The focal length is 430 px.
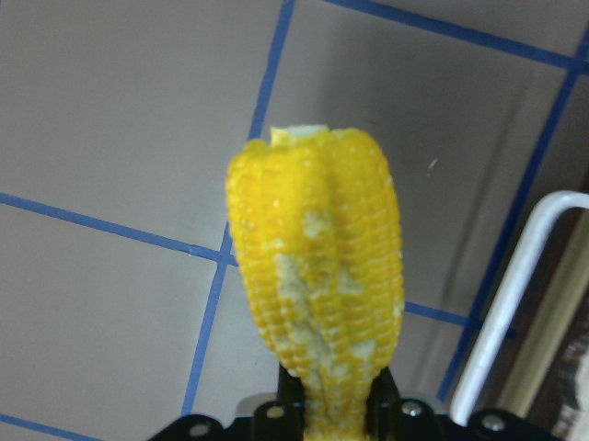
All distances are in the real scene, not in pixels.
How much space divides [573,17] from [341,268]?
35.3 centimetres

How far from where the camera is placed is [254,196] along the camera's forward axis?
0.12m

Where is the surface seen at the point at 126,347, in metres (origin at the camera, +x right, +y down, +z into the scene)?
(-0.171, 0.126, 0.429)

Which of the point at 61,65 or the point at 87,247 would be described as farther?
the point at 87,247

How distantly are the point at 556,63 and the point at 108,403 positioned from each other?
0.53 meters

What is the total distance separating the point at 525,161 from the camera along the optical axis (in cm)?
36.9

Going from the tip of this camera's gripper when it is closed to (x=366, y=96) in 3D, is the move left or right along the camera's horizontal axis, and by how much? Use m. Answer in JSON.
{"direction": "right", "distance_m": 0.047}

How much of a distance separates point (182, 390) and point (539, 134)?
1.362 ft

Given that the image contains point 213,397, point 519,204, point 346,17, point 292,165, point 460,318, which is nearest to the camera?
point 292,165

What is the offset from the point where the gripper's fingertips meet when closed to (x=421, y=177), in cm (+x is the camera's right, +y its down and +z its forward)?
(9.7, -9.7, 21.7)

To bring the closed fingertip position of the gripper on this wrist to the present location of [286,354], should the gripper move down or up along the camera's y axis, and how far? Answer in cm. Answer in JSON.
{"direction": "up", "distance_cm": 1.8}

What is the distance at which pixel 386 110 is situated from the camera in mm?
366

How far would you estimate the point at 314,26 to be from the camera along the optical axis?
1.156 feet

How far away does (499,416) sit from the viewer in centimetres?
10.6

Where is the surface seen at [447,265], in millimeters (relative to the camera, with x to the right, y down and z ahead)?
(139, 40, 393)

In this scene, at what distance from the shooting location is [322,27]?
0.35 m

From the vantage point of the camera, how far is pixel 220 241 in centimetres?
39.9

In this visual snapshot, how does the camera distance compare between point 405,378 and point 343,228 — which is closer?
point 343,228

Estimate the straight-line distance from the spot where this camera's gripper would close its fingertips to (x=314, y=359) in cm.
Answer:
3.7

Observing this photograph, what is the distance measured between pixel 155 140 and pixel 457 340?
0.34m

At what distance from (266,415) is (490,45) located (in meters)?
0.35

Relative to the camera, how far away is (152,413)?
1.457ft

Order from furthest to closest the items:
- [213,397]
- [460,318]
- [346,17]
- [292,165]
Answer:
[213,397] > [460,318] > [346,17] > [292,165]

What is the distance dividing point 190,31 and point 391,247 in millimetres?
308

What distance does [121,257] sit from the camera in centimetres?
40.7

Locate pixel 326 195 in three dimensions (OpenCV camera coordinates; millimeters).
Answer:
(8, -7, 116)
